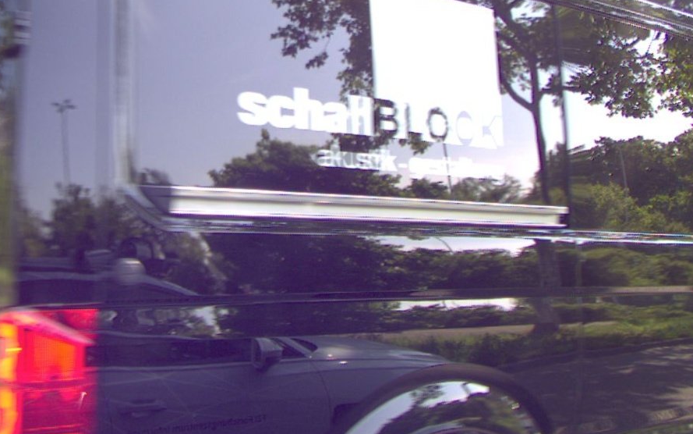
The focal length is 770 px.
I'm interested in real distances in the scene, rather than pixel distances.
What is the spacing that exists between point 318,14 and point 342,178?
398 millimetres

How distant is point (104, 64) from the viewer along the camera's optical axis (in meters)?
1.61

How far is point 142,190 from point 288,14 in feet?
1.87

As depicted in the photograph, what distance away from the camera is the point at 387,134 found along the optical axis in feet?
6.67

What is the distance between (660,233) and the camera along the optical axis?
291 cm

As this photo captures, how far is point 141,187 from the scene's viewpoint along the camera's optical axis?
1635mm

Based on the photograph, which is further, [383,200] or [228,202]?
[383,200]

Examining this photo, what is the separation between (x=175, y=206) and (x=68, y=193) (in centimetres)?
22

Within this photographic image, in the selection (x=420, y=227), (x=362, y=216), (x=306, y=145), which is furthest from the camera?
(x=420, y=227)

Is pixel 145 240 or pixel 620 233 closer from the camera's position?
pixel 145 240

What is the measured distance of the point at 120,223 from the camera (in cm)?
153

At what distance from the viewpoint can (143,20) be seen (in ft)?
5.09

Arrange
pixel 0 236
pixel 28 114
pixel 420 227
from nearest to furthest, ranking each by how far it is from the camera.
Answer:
pixel 0 236 < pixel 28 114 < pixel 420 227

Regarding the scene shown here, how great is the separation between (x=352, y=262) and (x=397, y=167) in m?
0.34

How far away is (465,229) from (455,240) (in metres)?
0.09

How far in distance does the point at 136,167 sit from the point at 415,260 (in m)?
0.90

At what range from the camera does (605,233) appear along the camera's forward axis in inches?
110

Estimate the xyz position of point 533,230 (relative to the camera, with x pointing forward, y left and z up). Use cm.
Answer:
(249, -55, -4)

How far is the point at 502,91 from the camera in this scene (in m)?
4.67

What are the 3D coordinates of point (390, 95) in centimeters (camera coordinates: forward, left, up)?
(212, -11, 31)

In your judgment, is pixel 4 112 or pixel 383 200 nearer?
pixel 4 112

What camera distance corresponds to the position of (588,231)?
8.72 ft

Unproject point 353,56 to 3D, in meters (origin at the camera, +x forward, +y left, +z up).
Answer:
(1.99, -0.01, 0.39)
